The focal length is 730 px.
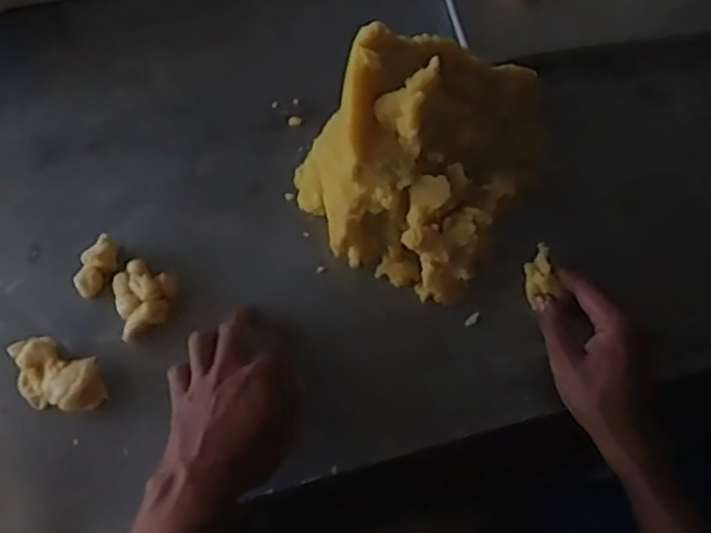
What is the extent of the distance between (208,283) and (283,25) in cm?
29.1

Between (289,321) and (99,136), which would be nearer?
(289,321)

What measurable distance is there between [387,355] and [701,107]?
0.394m

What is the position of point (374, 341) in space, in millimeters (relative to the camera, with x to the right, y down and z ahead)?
(15, 61, 596)

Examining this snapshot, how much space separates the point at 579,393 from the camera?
0.522 metres

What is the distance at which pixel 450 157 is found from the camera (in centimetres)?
57.7

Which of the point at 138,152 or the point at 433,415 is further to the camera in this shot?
the point at 138,152

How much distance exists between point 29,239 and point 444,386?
37.3 cm

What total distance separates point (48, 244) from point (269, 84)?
249mm

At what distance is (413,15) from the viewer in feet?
2.375

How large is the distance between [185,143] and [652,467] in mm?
473

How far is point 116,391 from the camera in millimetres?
562

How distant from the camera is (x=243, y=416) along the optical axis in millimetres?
488

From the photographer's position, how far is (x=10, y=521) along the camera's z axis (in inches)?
20.50

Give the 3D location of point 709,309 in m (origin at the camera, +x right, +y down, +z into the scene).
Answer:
(0.328, 0.039, 0.678)

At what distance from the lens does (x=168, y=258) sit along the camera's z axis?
0.624 meters

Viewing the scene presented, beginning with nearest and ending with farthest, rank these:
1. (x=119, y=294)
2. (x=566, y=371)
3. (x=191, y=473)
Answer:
1. (x=191, y=473)
2. (x=566, y=371)
3. (x=119, y=294)

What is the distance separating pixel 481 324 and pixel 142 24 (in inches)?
17.59

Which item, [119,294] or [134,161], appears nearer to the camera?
[119,294]

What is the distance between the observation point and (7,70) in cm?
69.5

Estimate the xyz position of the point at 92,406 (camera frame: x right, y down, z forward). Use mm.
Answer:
(-198, 105, 555)

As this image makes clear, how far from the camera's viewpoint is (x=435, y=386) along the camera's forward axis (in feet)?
1.911

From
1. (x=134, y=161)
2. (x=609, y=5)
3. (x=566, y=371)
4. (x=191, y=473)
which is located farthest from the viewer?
(x=609, y=5)
